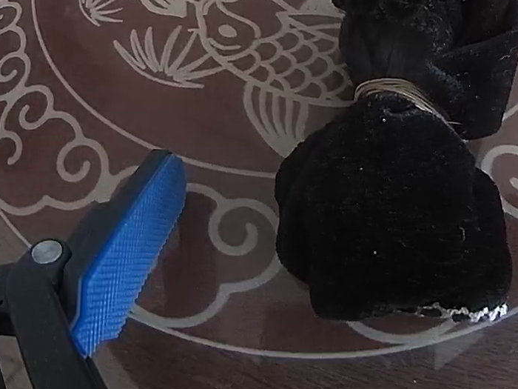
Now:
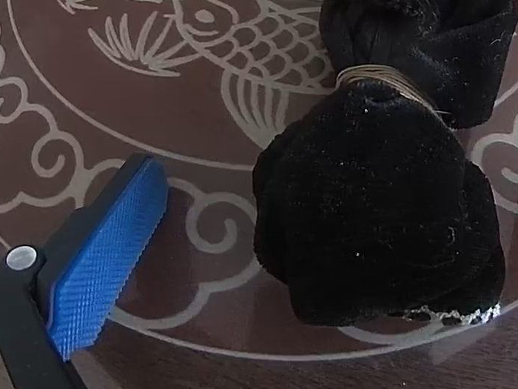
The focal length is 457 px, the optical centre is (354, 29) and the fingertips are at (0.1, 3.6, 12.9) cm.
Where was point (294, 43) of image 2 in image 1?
[314, 58]
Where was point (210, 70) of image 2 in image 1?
[233, 82]
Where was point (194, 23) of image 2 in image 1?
[217, 37]
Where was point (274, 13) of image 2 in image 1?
[294, 29]
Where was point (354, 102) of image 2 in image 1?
[372, 112]
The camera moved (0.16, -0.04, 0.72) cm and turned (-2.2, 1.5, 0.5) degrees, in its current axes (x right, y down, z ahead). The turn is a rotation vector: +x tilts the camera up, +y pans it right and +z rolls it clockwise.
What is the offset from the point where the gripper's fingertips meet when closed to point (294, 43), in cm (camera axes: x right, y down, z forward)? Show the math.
Match in image 1: (314, 58)
Lens distortion: small
Corrected for the turn = (314, 58) rotated by (2.2, -1.5, -0.5) degrees = (302, 41)
Disparity in x = 302 - 294 = 8 px, too small to triangulate
Depth by eye: about 14.3 cm
Right of the camera = (x - centre x) * depth / focal length = (294 - 354) * 14.3 / 457 = -1.9 cm
Down from the camera = (y - centre y) * depth / focal length = (43 - 29) * 14.3 / 457 = 0.4 cm
Offset = (right, down, depth) - fingertips = (-1.9, 0.4, 14.3) - (0.1, 3.6, 12.9) = (-2.0, -3.2, 1.4) cm
Between the fingers? no
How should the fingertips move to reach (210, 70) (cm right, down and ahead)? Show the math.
Match in image 1: (233, 82)
Lens distortion: too large to triangulate
Depth by eye: about 13.6 cm
Right of the camera: about -4.5 cm
Down from the camera: about 1.2 cm
Offset = (right, down, depth) - fingertips = (-4.5, 1.2, 13.6) - (0.1, 3.6, 12.9) = (-4.6, -2.4, 0.7) cm
Between the fingers? no
